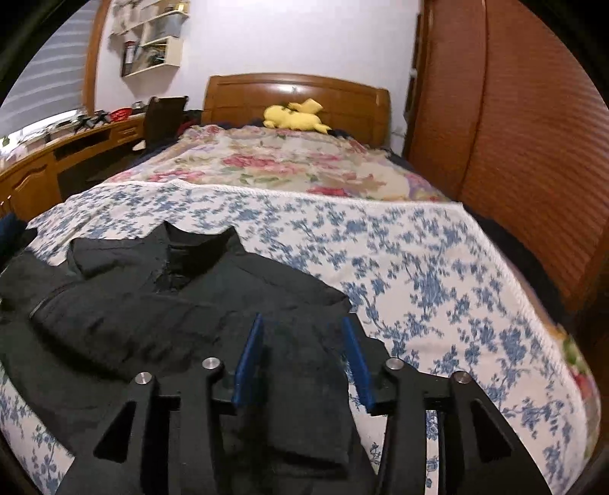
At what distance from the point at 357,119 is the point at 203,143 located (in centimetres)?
108.3

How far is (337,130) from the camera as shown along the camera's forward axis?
4.775ft

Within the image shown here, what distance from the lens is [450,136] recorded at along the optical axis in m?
0.806

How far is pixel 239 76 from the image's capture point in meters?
1.347

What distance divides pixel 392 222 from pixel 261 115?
145.1 centimetres

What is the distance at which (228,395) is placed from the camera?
0.065 m

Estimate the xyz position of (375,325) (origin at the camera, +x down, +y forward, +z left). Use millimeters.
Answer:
(88, 289, -93)

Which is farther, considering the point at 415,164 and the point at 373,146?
the point at 373,146

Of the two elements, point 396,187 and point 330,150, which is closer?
point 396,187

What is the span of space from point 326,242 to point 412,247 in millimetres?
178

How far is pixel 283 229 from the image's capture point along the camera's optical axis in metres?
0.474

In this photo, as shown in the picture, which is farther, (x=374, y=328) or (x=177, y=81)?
(x=177, y=81)

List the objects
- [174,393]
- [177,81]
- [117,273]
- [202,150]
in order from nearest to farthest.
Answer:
[174,393]
[117,273]
[202,150]
[177,81]

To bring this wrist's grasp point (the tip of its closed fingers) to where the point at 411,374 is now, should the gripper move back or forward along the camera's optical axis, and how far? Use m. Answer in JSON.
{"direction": "back", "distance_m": 0.059}

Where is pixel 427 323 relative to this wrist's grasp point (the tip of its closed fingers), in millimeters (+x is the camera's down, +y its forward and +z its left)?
(55, 160, -172)

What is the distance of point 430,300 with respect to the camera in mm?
327

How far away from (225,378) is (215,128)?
5.614 ft

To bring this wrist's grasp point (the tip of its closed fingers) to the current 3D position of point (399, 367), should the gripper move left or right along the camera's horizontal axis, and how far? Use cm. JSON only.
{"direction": "right", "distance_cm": 3.4}

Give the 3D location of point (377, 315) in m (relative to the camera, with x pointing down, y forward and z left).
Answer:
(0.078, 0.304, -0.100)

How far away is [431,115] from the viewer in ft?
3.153

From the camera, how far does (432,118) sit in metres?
0.956

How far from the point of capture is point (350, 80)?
1374 millimetres

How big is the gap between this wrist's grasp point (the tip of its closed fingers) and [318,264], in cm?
26.3

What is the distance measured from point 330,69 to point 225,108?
84.5 centimetres

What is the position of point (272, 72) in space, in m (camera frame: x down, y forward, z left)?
(-1.396, 1.358, 0.238)

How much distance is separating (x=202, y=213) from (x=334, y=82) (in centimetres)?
153.5

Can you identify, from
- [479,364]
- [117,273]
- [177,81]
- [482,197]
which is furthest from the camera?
[177,81]
